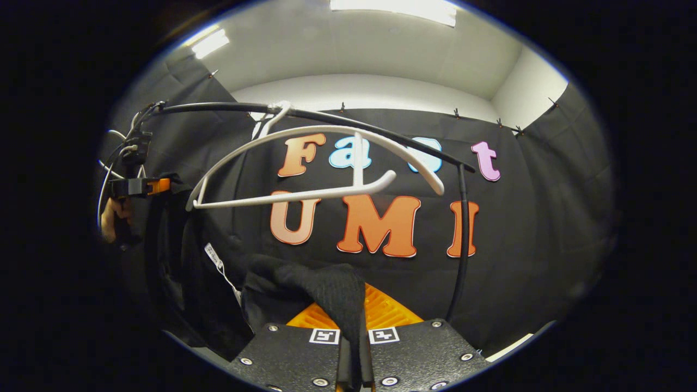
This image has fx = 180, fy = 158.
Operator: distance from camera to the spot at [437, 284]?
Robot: 652 mm
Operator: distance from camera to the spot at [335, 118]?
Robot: 259 mm
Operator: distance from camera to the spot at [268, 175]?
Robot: 1029 mm
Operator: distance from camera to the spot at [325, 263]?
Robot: 805 mm
